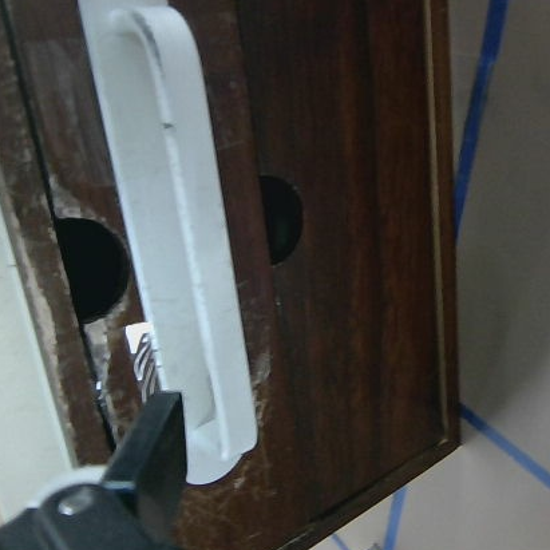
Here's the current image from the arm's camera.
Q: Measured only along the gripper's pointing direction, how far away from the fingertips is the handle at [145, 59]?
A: 6.4 cm
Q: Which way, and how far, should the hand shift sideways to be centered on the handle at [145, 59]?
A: 7.2 cm left
